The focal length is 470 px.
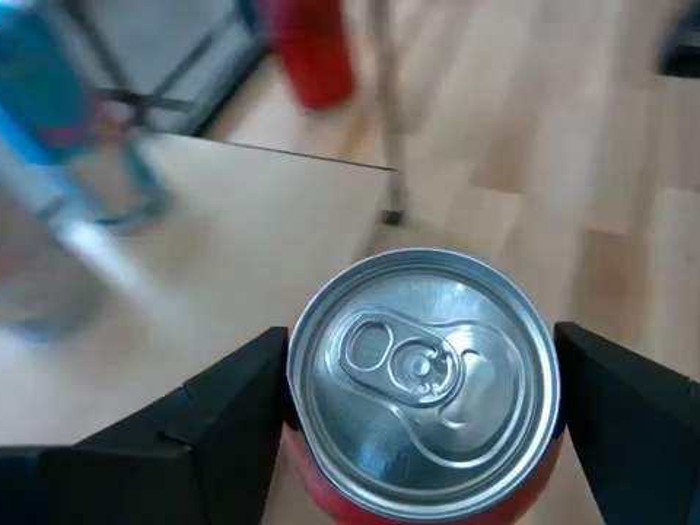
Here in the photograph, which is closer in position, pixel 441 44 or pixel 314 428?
pixel 314 428

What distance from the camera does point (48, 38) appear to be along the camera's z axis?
22.8cm

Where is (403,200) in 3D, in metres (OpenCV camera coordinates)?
(0.039, -0.045, 0.345)

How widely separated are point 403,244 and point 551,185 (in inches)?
4.55

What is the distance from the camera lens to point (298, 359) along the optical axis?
0.317 feet

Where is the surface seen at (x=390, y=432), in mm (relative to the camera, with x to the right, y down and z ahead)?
(8, 32, 90)

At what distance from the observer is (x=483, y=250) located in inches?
12.13

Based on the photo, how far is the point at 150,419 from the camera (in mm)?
65

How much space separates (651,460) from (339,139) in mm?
362

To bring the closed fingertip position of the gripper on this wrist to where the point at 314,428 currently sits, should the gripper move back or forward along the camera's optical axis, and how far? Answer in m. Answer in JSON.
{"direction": "back", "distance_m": 0.018}

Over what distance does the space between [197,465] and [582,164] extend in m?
0.35

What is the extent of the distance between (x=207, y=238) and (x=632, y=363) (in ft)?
0.85

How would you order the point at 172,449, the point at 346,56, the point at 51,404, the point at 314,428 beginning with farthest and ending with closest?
the point at 346,56, the point at 51,404, the point at 314,428, the point at 172,449

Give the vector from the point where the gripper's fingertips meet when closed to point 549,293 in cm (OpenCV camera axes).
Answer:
(10.5, -0.1, 17.3)

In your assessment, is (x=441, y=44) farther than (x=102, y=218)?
Yes

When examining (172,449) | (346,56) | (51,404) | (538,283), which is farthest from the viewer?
(346,56)

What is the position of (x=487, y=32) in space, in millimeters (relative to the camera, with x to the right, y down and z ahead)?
(134, -223, 451)

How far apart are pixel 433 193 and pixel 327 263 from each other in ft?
0.39

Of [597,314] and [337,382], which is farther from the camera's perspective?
[597,314]

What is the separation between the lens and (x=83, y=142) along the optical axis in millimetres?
255

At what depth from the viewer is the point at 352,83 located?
1.356ft

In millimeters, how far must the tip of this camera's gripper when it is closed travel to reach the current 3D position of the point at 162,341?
192

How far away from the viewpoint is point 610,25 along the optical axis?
16.71 inches

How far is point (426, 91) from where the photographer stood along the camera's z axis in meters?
0.42

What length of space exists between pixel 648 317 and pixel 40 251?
32.7 centimetres

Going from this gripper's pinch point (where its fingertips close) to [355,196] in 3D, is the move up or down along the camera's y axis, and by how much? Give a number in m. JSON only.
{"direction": "up", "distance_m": 0.061}

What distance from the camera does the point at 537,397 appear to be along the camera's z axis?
8.8cm
